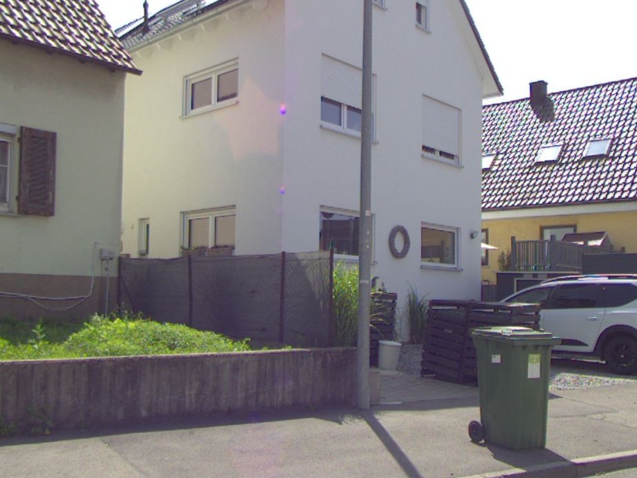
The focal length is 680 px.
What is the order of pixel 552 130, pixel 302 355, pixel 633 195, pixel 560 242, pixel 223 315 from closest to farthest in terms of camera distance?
pixel 302 355
pixel 223 315
pixel 560 242
pixel 633 195
pixel 552 130

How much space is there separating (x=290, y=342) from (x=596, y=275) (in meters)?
6.58

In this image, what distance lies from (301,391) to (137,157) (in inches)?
374

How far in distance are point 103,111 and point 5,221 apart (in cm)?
259

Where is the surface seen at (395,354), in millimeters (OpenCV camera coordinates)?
(1442, 2118, 12973)

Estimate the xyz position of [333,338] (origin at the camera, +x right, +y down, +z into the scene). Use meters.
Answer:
(0.19, 1.23, 8.73)

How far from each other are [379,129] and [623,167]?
32.3 ft

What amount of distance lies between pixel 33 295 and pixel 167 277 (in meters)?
2.17

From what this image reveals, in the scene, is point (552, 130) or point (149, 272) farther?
point (552, 130)

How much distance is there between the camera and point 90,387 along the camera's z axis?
21.8 feet

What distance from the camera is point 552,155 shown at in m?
23.3

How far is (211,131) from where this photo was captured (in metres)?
14.0

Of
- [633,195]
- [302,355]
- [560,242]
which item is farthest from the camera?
[633,195]

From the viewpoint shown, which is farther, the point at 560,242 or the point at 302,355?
the point at 560,242

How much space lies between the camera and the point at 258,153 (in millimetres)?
13091

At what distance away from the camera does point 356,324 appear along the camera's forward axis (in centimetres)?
812

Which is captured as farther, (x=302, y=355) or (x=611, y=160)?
(x=611, y=160)

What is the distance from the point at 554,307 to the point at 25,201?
30.9 feet

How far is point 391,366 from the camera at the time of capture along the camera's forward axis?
37.2 feet

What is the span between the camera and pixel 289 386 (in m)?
7.86

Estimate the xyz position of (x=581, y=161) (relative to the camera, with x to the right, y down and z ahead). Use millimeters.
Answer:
(8355, -2361, 22441)

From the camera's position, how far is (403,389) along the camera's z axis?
371 inches

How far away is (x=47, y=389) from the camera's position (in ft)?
21.4
